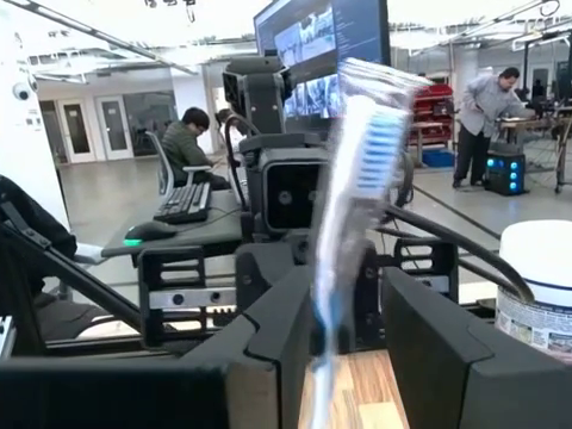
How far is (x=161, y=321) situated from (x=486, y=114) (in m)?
5.259

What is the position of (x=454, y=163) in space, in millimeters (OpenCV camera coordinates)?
(2404, -721, 5357)

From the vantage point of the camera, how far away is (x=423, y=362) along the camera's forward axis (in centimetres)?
7.4

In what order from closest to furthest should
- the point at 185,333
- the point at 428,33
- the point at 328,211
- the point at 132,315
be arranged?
the point at 328,211 < the point at 185,333 < the point at 132,315 < the point at 428,33

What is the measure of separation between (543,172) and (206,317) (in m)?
5.643

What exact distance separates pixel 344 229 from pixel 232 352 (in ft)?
0.218

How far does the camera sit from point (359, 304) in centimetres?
20.5

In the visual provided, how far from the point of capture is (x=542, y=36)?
15.660ft

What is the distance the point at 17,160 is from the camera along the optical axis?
3.653m

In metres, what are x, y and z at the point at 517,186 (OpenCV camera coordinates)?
(2.733, -0.330, 4.377)

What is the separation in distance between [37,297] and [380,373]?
493mm

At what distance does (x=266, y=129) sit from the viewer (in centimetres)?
42.0

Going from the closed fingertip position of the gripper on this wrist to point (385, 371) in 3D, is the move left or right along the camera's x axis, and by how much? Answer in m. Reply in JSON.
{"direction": "right", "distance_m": 0.119}

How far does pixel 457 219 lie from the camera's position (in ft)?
12.194

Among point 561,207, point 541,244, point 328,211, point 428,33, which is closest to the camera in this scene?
point 328,211

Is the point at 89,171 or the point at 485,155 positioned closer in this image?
the point at 485,155

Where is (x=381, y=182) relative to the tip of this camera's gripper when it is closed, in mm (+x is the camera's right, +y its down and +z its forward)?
(11, -28, 3)

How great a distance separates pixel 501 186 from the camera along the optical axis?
449.2 centimetres

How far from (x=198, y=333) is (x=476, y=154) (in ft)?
17.276

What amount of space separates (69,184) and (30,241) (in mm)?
5329

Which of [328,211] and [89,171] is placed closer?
[328,211]

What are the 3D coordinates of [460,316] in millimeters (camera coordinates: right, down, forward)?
(34, 20, 72)

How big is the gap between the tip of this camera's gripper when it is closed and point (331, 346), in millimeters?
47

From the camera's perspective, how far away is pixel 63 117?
16.881 ft

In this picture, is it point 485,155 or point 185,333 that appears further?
point 485,155

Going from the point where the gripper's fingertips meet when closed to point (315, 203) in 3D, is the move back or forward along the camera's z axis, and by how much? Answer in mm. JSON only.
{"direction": "forward", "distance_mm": 132}

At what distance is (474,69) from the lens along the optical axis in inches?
204.14
